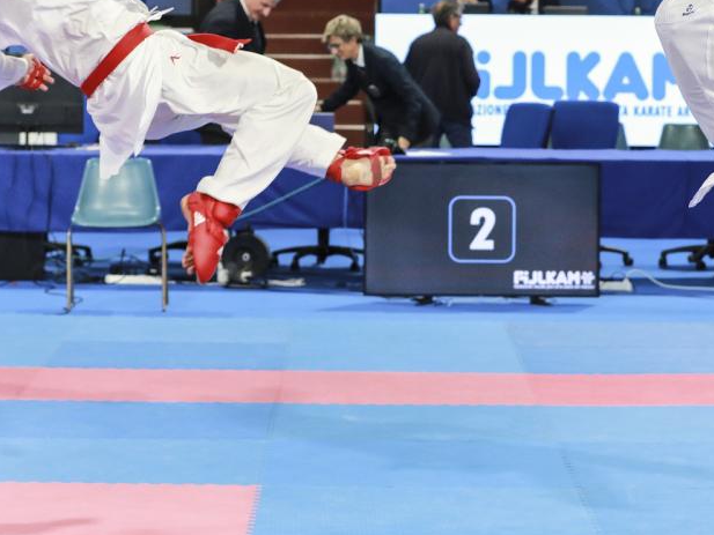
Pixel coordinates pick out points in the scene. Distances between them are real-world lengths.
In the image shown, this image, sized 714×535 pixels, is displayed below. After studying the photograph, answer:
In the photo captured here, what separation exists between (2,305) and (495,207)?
3.44m

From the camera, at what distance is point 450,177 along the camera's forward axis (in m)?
11.7

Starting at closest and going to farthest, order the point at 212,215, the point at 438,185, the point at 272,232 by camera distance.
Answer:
the point at 212,215 → the point at 438,185 → the point at 272,232

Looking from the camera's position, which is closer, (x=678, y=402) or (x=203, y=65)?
(x=203, y=65)

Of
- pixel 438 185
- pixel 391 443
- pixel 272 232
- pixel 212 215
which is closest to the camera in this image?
pixel 212 215

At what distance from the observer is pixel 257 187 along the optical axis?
696 centimetres

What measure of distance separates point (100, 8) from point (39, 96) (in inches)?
240

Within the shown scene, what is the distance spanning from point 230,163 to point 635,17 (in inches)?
390

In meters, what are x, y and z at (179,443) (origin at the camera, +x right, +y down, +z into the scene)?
(-0.83, 0.82, 8.11)

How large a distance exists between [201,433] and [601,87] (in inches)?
346

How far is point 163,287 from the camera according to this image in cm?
1169

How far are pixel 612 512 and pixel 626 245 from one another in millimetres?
8534

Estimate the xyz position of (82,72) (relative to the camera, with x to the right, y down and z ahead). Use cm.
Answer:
(-110, -79, 691)

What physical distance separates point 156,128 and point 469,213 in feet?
16.2

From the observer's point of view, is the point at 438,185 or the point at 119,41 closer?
the point at 119,41

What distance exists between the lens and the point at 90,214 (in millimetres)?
11651

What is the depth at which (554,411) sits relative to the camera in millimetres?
8712

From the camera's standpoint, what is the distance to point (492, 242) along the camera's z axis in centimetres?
1176

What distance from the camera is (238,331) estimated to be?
11032 mm

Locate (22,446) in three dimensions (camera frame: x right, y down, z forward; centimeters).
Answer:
(-154, 82, 803)

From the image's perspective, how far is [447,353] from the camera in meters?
10.3

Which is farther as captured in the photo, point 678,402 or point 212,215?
point 678,402

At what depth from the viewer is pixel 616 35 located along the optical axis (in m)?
16.1
